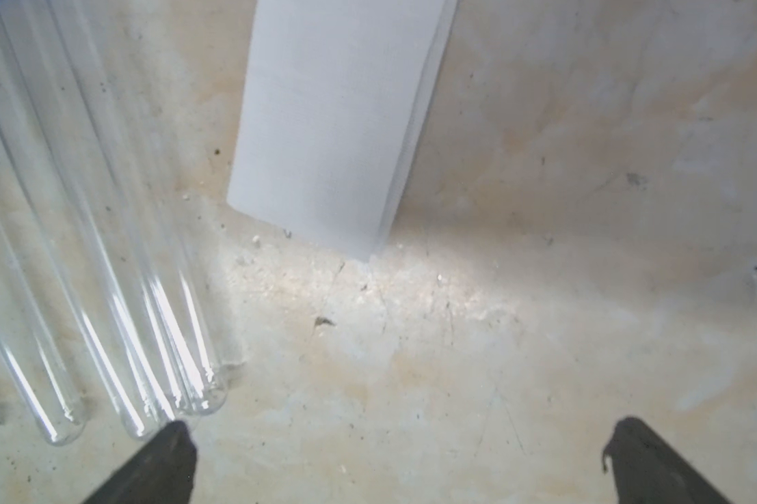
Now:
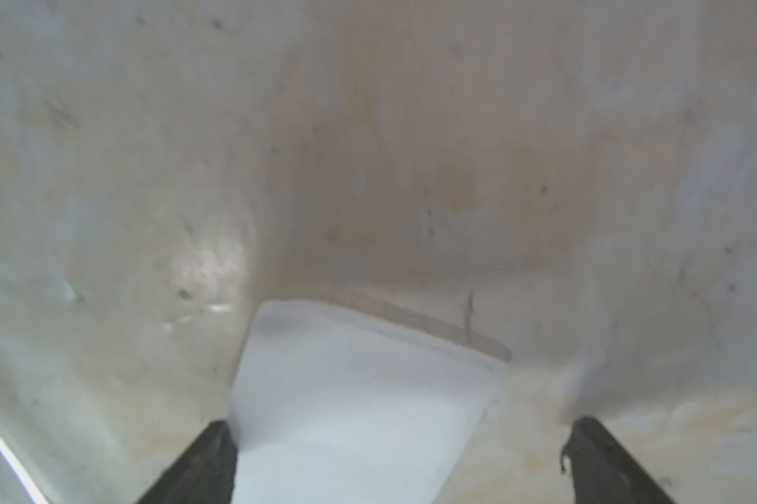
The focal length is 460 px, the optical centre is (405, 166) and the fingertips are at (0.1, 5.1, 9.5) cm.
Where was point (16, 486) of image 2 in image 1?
[108, 121]
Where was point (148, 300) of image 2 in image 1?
out of view
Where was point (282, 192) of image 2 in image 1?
out of view
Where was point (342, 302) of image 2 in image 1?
out of view
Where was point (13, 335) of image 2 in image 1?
out of view
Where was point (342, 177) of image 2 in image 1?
out of view
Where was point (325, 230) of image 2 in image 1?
out of view
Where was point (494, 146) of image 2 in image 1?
out of view
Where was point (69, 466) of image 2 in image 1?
[151, 106]
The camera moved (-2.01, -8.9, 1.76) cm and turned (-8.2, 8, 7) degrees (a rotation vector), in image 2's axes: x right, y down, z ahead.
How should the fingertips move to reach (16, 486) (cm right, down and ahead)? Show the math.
In image 1: (108, 121)
Lens distortion: small
Corrected for the turn = (108, 121) rotated by (8.2, -8, -7) degrees = (-8, 90)
Shift in y = 90 − 486 = -396 px
Pixels from centre = 90 − 166 = -76 px
Depth = (focal length × move down − pixels from centre × move ahead) / shift = (460 × (-8.9) − (-76) × 1.76) / (-396) = (-4094 − (-133.76)) / (-396) = -3960.24 / (-396) = 10.0 cm
Right of the camera ≈ -8.5 cm
Down from the camera ≈ 6.5 cm
Offset = (right, down, depth) − fingertips = (-8.5, 6.5, 10.0) − (0.1, 5.1, 9.5) = (-8.6, 1.4, 0.5) cm
Between the fingers? no
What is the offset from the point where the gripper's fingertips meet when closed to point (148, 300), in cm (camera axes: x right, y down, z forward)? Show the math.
In image 1: out of view, so can't triangulate
Depth ≈ 8.8 cm
Right of the camera ≈ -4.9 cm
Down from the camera ≈ 2.4 cm
Offset = (right, down, depth) − fingertips = (-4.9, 2.4, 8.8) − (0.1, 5.1, 9.5) = (-5.0, -2.7, -0.7) cm
Between the fingers? no
